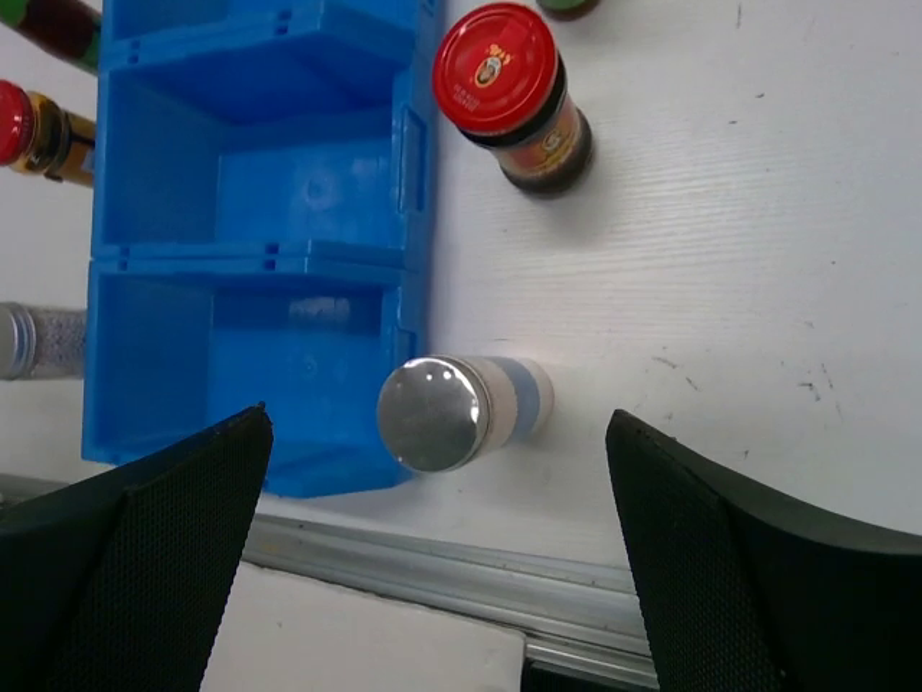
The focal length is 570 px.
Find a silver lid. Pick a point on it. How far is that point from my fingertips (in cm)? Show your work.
Where the fingertips would meet: at (437, 417), depth ≈ 14.9 cm
Silver lid: at (434, 410), depth ≈ 27.4 cm
Forward = object depth − fingertip depth = 27.4 − 14.9 = 12.5 cm
Right of the fingertips ≈ -0.7 cm
Down from the fingertips ≈ 1.0 cm
Straight-line distance = √(forward² + right² + down²) = √(12.5² + (-0.7)² + 1.0²) = 12.6 cm
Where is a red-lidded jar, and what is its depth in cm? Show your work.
Position in the image: (500, 72)
Opposite edges: (457, 126), (566, 80)
Size in the image = √((566 − 457)² + (126 − 80)²) = 118 px
Real size ≈ 6.0 cm
Distance = focal length × real size ÷ size in the image = 570 × 6.0 ÷ 118 = 29.0 cm
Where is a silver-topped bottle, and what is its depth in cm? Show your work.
Position in the image: (43, 339)
Opposite edges: (43, 307), (43, 378)
Size in the image = 378 − 307 = 71 px
Real size ≈ 5.3 cm
Distance = focal length × real size ÷ size in the image = 570 × 5.3 ÷ 71 = 42.5 cm
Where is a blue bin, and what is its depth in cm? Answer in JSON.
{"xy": [193, 339], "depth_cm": 50.0}
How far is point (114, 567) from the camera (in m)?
0.08
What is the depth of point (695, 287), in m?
0.37
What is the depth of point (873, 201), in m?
0.33
